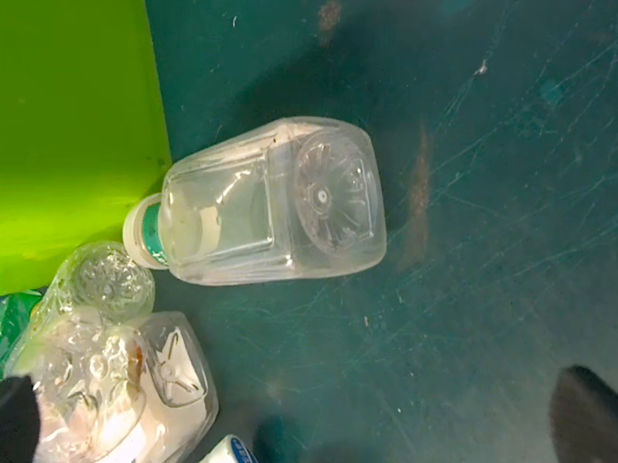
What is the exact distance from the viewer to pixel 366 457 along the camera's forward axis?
254 mm

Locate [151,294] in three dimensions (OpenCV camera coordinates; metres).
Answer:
(-0.101, 0.034, 0.340)

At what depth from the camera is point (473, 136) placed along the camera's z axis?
206 mm

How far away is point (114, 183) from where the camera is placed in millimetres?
302

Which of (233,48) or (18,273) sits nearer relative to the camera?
(233,48)

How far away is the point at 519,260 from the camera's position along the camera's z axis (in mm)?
201

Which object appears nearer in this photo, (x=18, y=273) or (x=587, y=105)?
(x=587, y=105)

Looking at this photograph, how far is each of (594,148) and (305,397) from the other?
0.17 m

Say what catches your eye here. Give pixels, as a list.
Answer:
- square clear bottle [271, 200]

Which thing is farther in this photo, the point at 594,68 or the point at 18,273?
the point at 18,273

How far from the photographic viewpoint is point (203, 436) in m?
0.31

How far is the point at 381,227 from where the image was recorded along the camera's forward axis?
22.1 centimetres

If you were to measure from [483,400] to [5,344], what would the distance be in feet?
1.24

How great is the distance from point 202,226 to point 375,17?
119 mm

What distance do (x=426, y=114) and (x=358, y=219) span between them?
0.05 m

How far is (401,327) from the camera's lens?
0.775 ft

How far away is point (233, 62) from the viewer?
29.1 centimetres

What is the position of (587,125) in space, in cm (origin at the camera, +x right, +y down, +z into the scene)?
(9.5, -3.5, 18.0)
